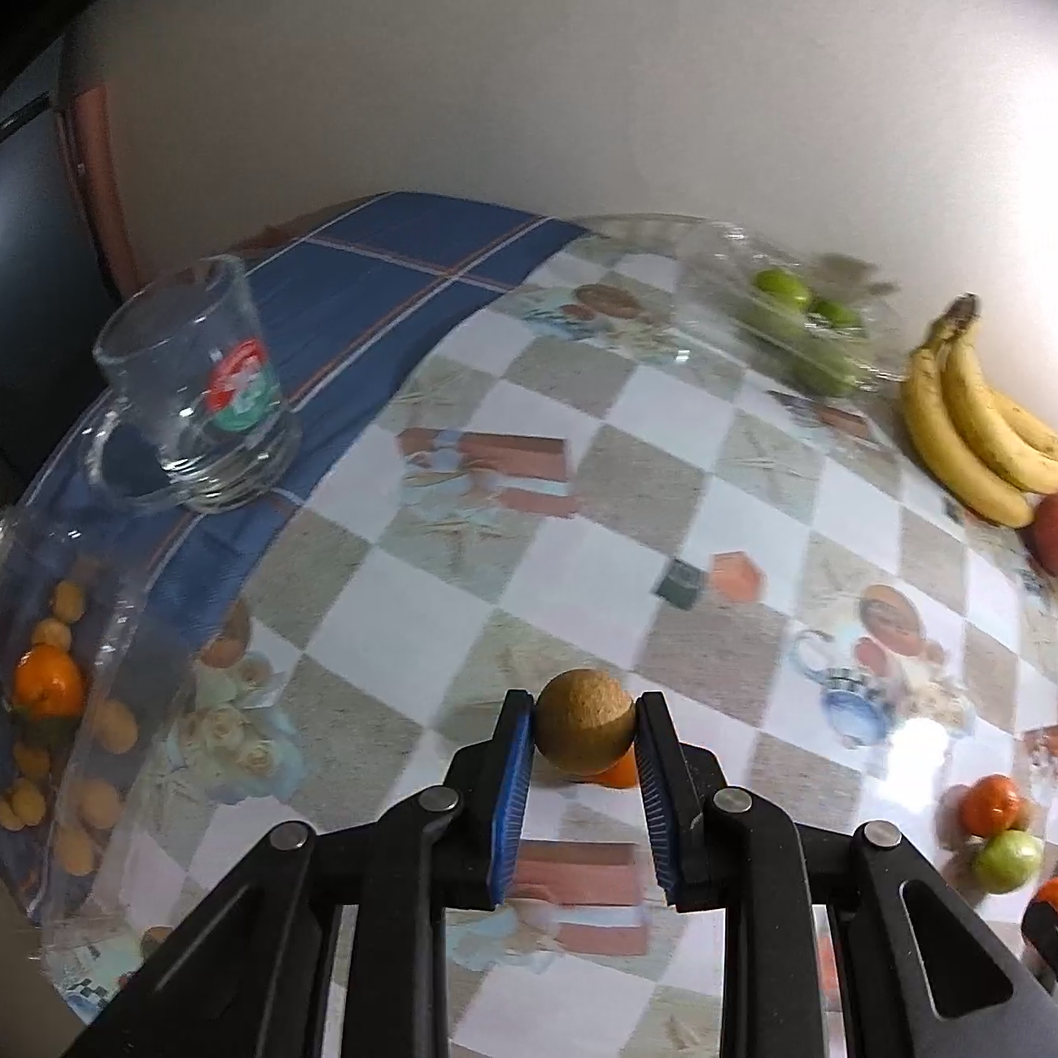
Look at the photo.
The range from the camera to the small tan round fruit at pixel [585, 718] is 4 inches.
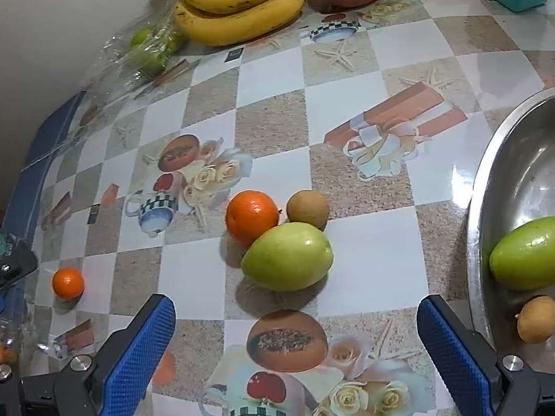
The range from the camera to the big green fruit at pixel [290, 255] is 7 inches.
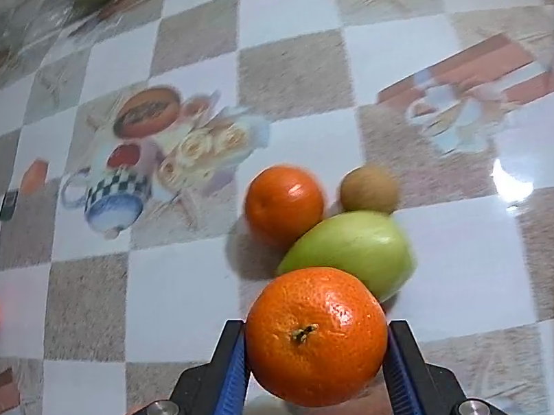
The range from the camera to the large orange at pixel [316, 327] is 4 inches.
